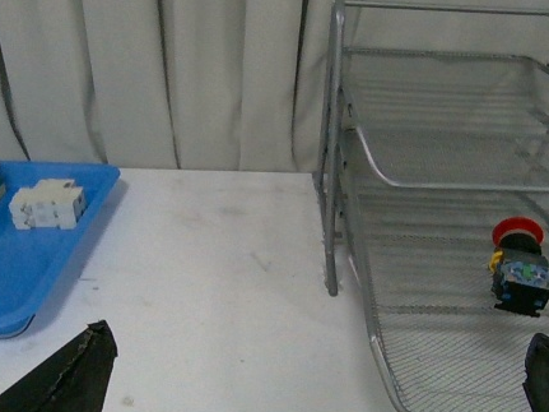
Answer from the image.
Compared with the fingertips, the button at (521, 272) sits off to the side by 176 millimeters right.
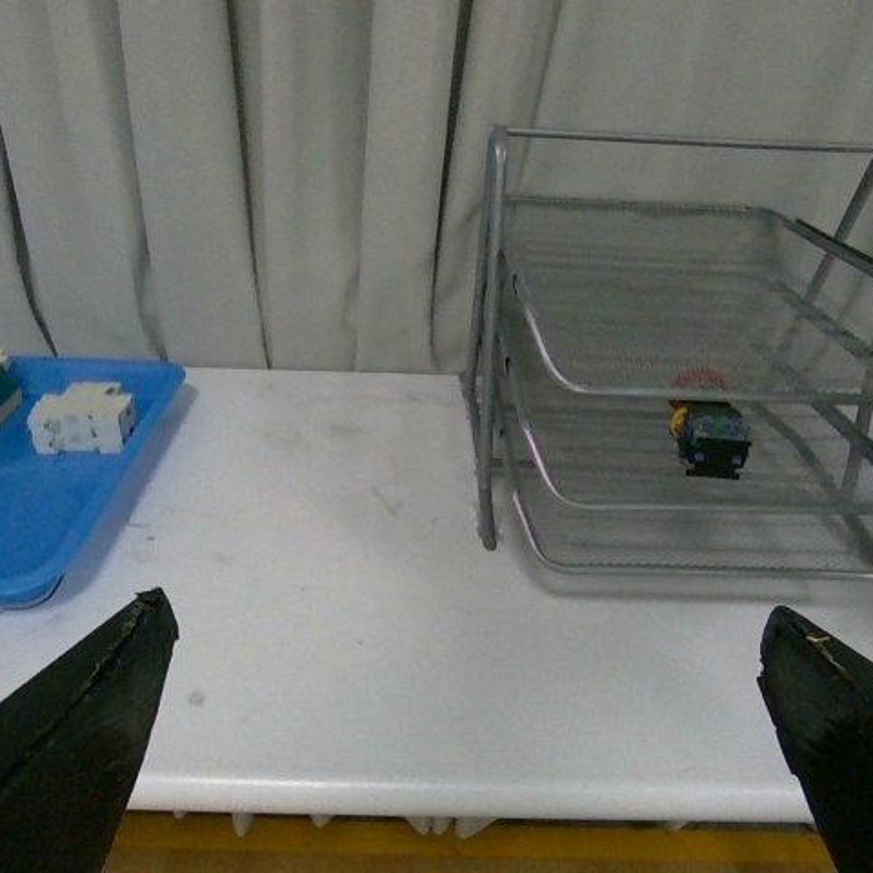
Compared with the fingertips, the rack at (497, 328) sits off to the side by 65 millimeters right.
